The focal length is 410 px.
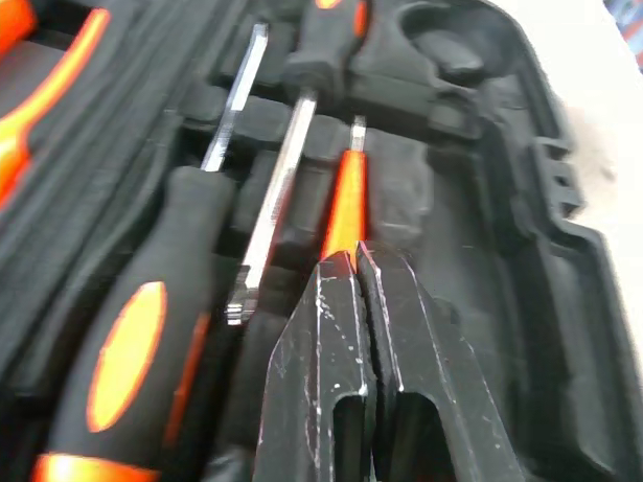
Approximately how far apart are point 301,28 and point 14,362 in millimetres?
144

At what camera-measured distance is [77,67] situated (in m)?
0.118

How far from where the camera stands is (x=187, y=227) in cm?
9.8

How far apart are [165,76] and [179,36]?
0.022 metres

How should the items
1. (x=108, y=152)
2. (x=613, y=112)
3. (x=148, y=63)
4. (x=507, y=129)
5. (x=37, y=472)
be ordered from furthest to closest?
(x=613, y=112), (x=507, y=129), (x=148, y=63), (x=108, y=152), (x=37, y=472)

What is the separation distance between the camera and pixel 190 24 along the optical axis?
0.460ft

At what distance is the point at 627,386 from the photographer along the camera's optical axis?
0.095m

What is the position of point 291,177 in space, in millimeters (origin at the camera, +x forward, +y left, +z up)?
(119, 9, 18)

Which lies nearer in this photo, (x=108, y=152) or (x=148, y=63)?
(x=108, y=152)

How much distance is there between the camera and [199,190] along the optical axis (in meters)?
0.106

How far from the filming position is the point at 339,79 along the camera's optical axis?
146 mm

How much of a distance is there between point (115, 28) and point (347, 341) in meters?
0.130

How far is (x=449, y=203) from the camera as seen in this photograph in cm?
14.5

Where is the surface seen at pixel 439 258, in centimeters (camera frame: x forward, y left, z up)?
(13.0, -3.7, -0.6)

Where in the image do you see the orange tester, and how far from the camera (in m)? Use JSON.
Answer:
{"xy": [344, 204], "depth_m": 0.113}

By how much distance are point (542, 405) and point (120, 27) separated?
6.58 inches

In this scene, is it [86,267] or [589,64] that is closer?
[86,267]

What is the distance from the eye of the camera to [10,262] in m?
0.083
